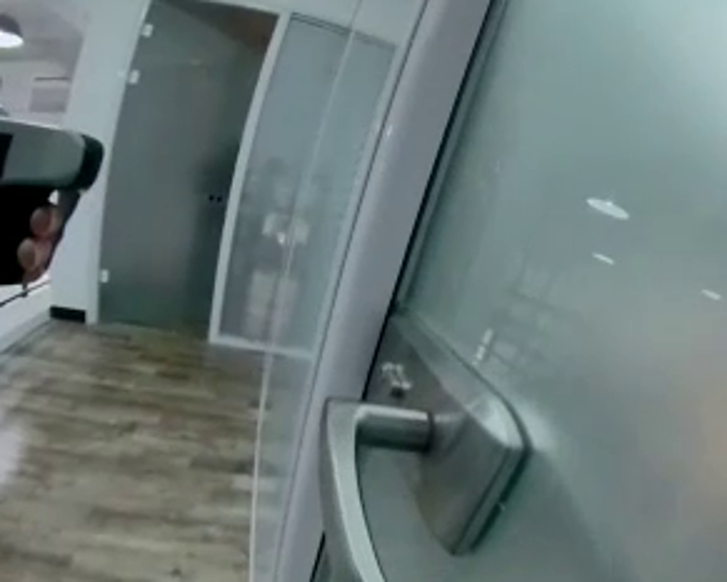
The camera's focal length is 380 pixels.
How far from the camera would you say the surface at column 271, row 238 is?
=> 254 centimetres
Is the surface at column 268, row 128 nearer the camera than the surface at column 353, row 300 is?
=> no
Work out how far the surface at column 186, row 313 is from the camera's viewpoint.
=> 259 centimetres
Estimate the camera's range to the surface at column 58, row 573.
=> 74 centimetres
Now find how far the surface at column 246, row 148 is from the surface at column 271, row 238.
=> 59 centimetres
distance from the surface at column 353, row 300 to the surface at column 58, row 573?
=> 129 centimetres
